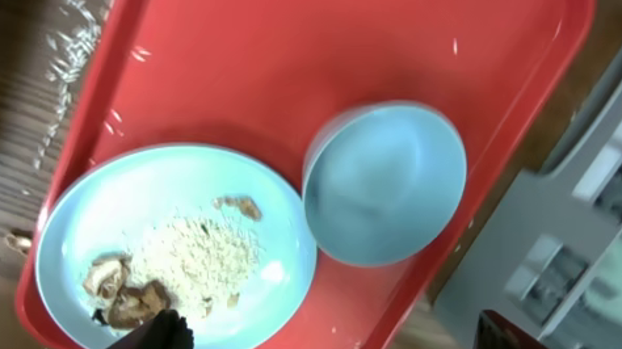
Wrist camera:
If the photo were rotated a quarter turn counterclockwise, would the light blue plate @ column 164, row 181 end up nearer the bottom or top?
bottom
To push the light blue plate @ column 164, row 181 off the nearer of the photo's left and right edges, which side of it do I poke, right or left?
right
